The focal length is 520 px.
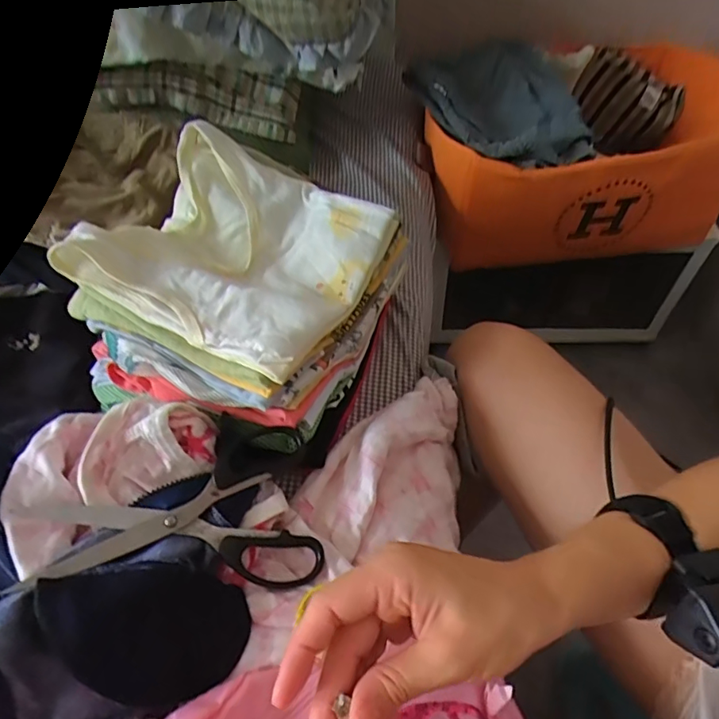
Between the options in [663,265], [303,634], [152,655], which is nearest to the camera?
[303,634]

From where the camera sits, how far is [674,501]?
12.65 inches

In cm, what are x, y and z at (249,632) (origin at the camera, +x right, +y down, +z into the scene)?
(-7.3, 18.3, 34.5)

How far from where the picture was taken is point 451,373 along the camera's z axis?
0.501 meters

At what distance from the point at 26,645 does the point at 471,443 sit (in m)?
0.378

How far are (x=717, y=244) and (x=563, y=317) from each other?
0.284 m

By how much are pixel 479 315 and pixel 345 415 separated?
0.572 meters

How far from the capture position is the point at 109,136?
1.772 feet

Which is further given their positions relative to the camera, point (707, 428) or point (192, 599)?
point (707, 428)

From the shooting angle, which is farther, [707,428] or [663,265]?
[707,428]

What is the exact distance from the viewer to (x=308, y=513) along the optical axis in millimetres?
401

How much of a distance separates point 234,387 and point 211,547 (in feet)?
0.380

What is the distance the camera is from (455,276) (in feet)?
2.783

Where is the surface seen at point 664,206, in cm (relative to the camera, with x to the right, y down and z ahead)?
(47.2, -23.6, 79.8)

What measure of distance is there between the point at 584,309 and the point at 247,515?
823 millimetres

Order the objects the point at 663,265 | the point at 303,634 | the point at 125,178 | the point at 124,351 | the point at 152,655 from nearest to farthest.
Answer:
the point at 303,634 → the point at 152,655 → the point at 124,351 → the point at 125,178 → the point at 663,265

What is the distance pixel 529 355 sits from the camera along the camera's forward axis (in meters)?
0.462

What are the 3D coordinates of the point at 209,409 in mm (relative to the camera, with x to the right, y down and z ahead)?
(-121, 41, 415)

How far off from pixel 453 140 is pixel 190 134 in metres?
0.351

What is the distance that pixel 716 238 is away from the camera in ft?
2.973

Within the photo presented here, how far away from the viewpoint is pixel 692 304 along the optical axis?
1.021 meters

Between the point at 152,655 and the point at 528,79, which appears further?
the point at 528,79

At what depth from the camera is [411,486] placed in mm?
426
